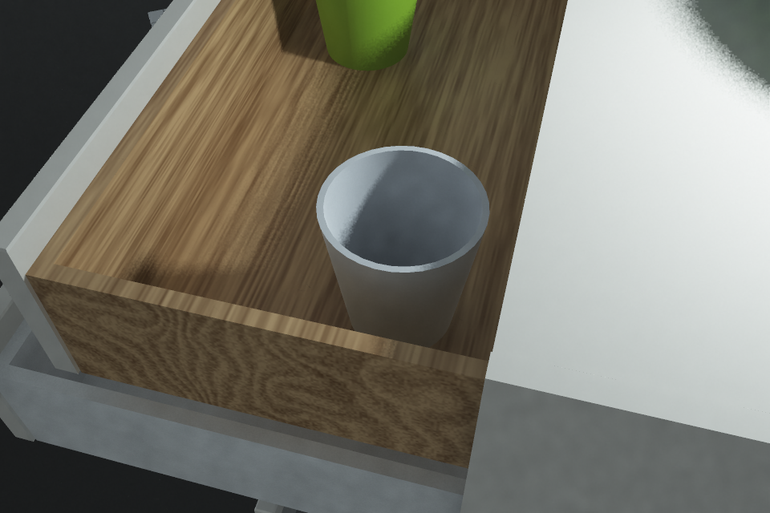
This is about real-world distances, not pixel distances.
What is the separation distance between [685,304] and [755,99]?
0.401 feet

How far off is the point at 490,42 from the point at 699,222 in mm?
278

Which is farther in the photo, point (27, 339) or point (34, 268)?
point (27, 339)

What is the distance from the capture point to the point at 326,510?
1.392ft

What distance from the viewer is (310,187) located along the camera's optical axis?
17.53 inches

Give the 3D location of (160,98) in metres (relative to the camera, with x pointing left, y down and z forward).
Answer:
(0.110, -0.077, 0.383)

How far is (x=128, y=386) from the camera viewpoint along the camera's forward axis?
48.2cm

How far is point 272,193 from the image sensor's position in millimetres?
442

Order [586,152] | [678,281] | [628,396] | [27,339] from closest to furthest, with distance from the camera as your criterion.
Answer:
[628,396]
[678,281]
[586,152]
[27,339]

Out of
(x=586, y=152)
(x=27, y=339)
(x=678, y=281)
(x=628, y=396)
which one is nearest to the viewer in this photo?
(x=628, y=396)

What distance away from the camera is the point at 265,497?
0.43 metres

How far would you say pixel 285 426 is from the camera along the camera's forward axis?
46.5 centimetres

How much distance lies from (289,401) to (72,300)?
0.325ft

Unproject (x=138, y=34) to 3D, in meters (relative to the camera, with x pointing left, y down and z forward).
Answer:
(0.724, -0.654, 2.301)

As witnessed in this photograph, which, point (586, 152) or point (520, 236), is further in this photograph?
point (586, 152)

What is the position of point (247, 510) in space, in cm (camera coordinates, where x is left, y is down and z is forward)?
(24.4, 45.1, 138.9)

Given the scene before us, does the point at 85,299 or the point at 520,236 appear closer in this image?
the point at 520,236

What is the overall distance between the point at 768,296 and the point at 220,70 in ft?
0.99

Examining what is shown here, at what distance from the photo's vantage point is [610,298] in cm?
26.9

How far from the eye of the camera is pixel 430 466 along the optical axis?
44.9 cm

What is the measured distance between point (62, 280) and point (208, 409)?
182mm

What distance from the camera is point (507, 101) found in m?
0.49

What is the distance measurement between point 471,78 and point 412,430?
265mm
